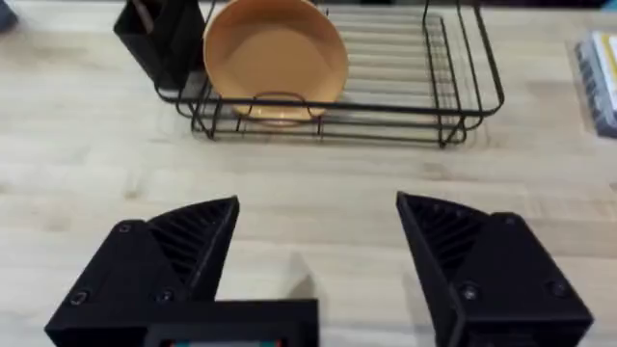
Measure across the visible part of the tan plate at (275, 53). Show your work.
Actual size ≈ 17.1 cm
Edge pixels: (204, 51), (345, 51)
Apparent size = 345 − 204 = 141 px
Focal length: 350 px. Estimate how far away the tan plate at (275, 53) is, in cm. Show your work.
Distance = focal length × actual size / apparent size = 350 × 17.1 / 141 = 42.4 cm
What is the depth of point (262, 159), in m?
0.476
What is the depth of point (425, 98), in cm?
52.4
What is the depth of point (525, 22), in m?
0.600
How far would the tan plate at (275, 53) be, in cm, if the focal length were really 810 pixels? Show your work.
Distance = focal length × actual size / apparent size = 810 × 17.1 / 141 = 98.2 cm
